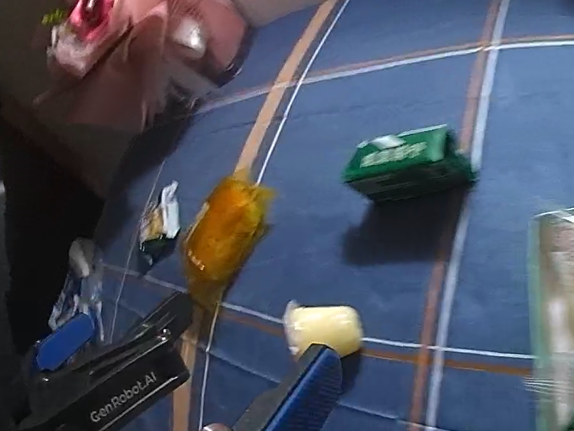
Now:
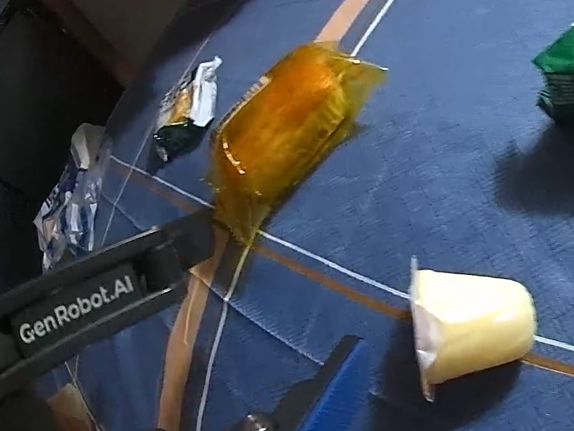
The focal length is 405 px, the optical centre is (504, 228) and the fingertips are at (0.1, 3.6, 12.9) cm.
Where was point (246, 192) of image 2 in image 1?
[208, 279]
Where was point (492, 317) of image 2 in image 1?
[336, 330]
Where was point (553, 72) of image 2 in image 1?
[350, 180]
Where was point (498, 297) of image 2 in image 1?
[339, 317]
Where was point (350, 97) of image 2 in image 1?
[260, 207]
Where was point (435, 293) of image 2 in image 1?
[306, 320]
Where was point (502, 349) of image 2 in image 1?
[342, 348]
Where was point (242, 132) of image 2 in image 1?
[198, 243]
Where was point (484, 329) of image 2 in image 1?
[332, 338]
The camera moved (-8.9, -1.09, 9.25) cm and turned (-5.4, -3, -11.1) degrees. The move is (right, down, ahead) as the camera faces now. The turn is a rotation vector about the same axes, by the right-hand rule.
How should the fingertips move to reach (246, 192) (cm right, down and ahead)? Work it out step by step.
In image 1: (208, 279)
Lens distortion: too large to triangulate
Depth: about 16.3 cm
Right of the camera: about -12.2 cm
Down from the camera: about -1.7 cm
Offset = (right, down, depth) - fingertips = (-12.2, -1.7, 16.3) - (0.1, 3.6, 12.9) = (-12.3, -5.3, 3.4) cm
Between the fingers? no
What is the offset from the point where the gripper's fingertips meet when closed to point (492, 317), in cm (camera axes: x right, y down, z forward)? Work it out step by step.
In image 1: (336, 330)
Lens distortion: too large to triangulate
Depth: about 11.7 cm
Right of the camera = (x - centre x) * depth / focal length = (492 - 504) * 11.7 / 405 = -0.3 cm
Down from the camera = (y - centre y) * depth / focal length = (317 - 228) * 11.7 / 405 = 2.6 cm
Offset = (right, down, depth) - fingertips = (-0.3, 2.6, 11.7) - (0.1, 3.6, 12.9) = (-0.4, -1.0, -1.2) cm
Between the fingers? maybe
